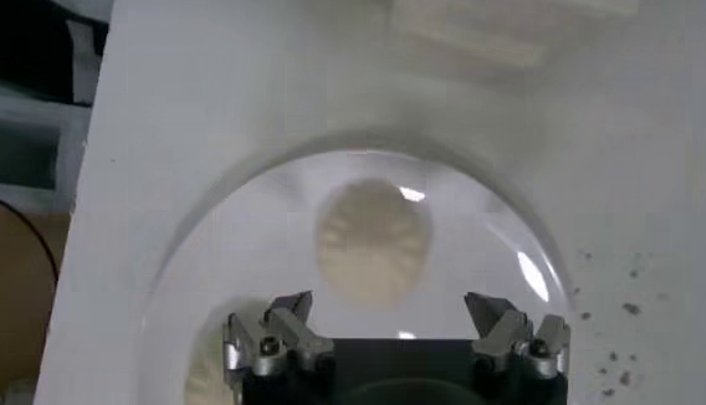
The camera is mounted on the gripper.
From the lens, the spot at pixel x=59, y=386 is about 0.30 m away.
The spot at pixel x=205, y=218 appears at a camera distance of 0.29 m.
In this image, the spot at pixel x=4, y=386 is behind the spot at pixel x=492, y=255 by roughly 0.68 m.
